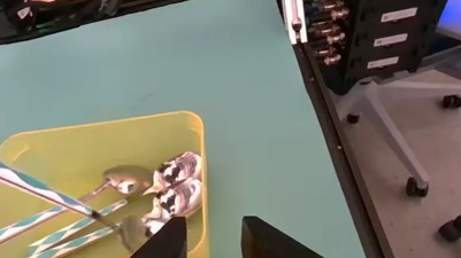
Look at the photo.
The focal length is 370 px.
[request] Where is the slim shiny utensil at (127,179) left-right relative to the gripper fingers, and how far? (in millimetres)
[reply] 56mm to the left
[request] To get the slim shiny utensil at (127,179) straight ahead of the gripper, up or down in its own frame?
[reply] down
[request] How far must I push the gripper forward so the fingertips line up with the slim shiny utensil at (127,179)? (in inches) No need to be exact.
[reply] 8in
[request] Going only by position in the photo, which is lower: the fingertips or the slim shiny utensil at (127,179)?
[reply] the fingertips
